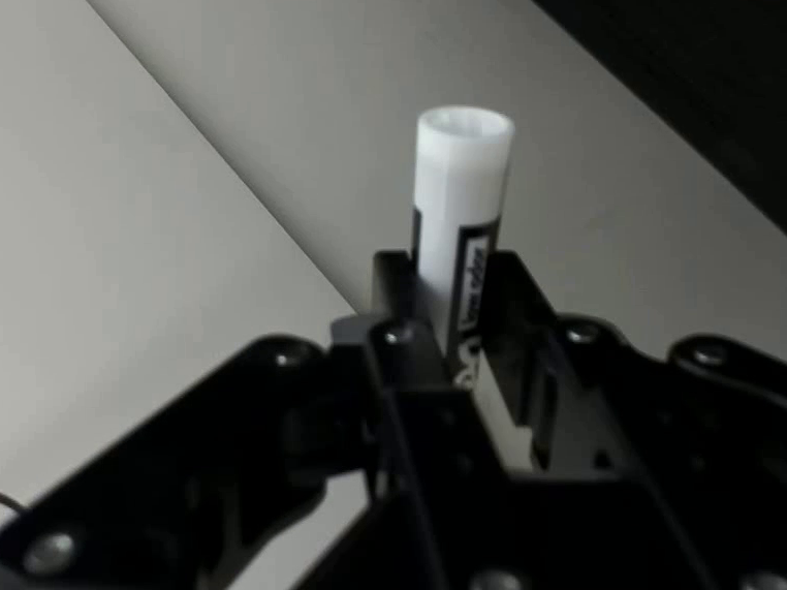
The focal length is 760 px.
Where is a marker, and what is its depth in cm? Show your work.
Position in the image: (463, 133)
Edges: (413, 237), (492, 250)
Size in pixels = sqrt((492 - 413)^2 + (250 - 237)^2) = 80 px
True size: about 1.6 cm
Distance from the camera = focal length * true size / size in pixels = 760 * 1.6 / 80 = 15.2 cm
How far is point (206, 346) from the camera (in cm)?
38.9
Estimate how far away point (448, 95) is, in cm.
76.9
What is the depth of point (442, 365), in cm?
11.9
